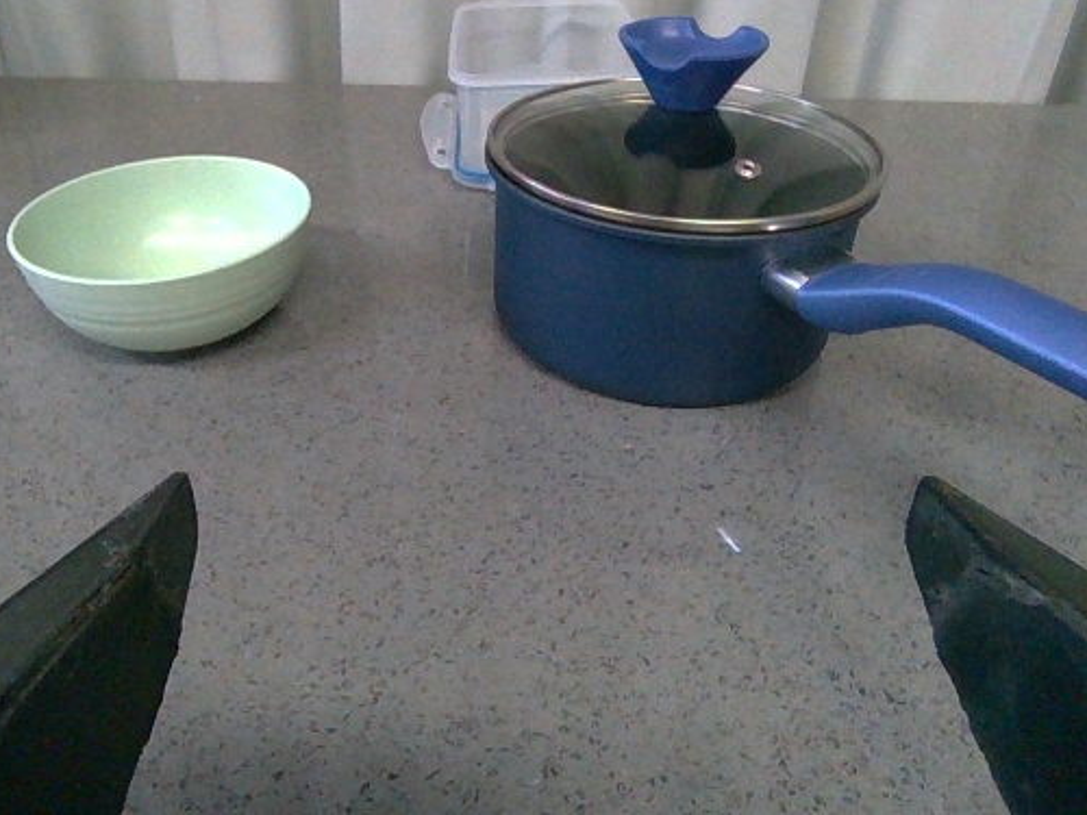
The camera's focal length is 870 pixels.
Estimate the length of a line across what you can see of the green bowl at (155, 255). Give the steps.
True span ≈ 12.2 cm
Opposite edges: (11, 254), (301, 254)
Apparent span = 301 - 11 = 290 px
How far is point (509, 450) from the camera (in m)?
0.336
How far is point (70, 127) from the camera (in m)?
0.654
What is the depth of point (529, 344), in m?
0.384
